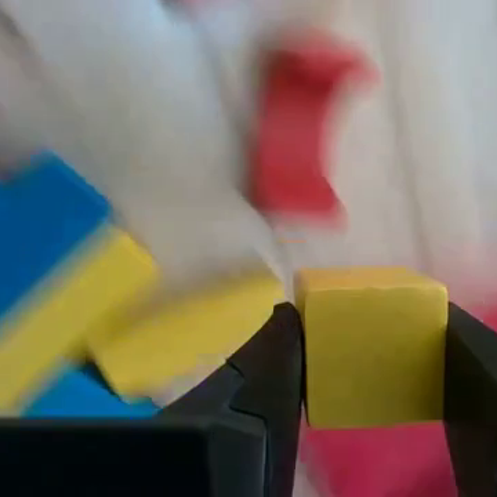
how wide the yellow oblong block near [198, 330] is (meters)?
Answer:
0.030 m
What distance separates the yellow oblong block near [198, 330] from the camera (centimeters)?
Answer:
17.8 cm
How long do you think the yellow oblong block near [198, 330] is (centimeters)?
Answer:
7.5 cm
